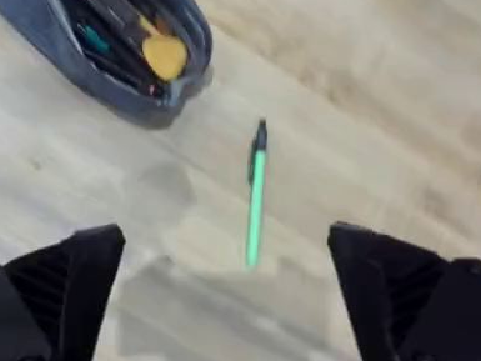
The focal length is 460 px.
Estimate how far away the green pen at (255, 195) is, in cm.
44.7
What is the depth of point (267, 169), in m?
0.450
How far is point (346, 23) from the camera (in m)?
0.482
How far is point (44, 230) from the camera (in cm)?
41.0
